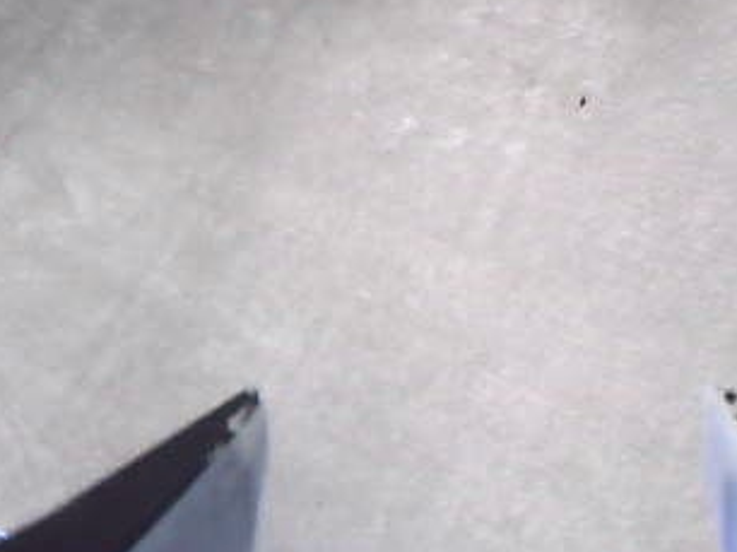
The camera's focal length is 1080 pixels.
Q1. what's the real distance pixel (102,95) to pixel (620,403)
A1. about 0.273 meters

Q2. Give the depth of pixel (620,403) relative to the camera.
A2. about 0.408 meters

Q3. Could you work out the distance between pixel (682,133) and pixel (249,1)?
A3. about 0.208 meters

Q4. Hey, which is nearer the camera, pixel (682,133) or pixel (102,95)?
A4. pixel (682,133)

